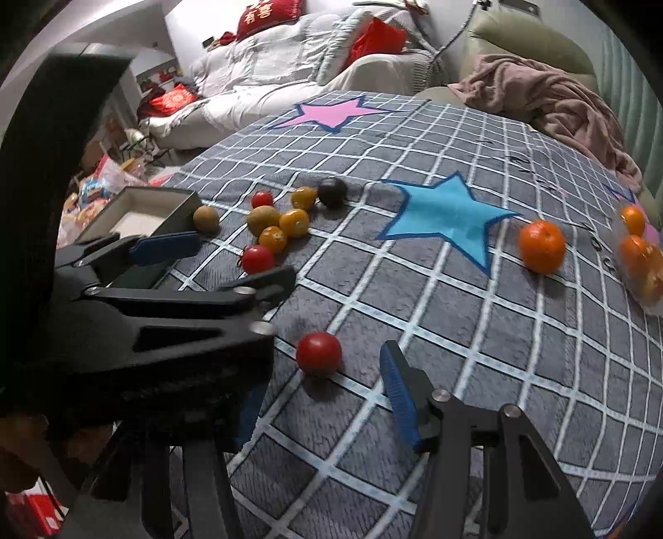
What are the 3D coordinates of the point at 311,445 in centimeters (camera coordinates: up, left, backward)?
(-7.8, 0.7, -10.6)

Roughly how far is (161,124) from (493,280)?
2644 millimetres

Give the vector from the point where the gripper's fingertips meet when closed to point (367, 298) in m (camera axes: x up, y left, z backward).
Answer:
(0.027, -0.024, -0.022)

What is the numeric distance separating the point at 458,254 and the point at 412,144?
7.17 inches

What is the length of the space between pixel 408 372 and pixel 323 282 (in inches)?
3.35

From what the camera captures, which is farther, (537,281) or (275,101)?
(275,101)

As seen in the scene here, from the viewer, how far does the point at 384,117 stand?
340 millimetres

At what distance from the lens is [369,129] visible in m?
0.308

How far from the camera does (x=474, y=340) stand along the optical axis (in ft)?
0.402

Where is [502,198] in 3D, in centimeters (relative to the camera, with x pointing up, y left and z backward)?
(7.9, -16.6, -18.7)

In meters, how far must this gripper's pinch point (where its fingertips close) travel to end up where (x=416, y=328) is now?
0.051

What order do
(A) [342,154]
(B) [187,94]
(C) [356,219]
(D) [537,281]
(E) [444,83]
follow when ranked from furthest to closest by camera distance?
(B) [187,94] → (E) [444,83] → (A) [342,154] → (C) [356,219] → (D) [537,281]

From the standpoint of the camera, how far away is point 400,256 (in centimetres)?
16.6

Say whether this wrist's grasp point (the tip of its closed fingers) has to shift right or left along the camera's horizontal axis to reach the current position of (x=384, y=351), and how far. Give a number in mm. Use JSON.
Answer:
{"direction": "right", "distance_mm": 27}

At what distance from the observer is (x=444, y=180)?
0.213m

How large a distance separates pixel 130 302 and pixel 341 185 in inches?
6.84

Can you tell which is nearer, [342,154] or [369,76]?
[342,154]

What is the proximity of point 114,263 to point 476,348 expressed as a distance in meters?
0.203

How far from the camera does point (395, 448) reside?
3.88 inches

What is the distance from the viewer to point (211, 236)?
214 millimetres

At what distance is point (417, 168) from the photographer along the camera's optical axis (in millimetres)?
230

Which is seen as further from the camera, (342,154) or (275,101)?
(275,101)

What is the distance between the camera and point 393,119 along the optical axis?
12.99 inches

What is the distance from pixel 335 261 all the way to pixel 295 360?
71mm

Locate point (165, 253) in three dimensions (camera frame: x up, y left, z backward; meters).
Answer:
(0.020, 0.106, -0.145)

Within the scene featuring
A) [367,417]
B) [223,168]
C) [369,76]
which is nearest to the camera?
[367,417]

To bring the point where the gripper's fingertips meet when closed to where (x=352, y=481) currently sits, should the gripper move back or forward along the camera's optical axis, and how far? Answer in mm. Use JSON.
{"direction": "back", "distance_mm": 37}
